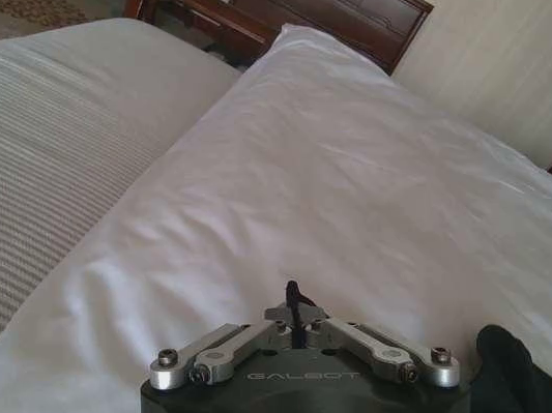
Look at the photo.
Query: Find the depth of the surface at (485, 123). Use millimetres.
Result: 3210 millimetres
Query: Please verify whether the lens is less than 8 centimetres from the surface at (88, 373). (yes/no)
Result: no
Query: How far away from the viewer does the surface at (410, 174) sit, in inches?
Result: 24.4 inches
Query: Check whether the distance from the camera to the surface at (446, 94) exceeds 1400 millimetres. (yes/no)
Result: yes
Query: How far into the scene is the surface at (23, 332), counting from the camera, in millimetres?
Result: 217 millimetres
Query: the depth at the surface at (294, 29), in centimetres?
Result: 127.9 centimetres
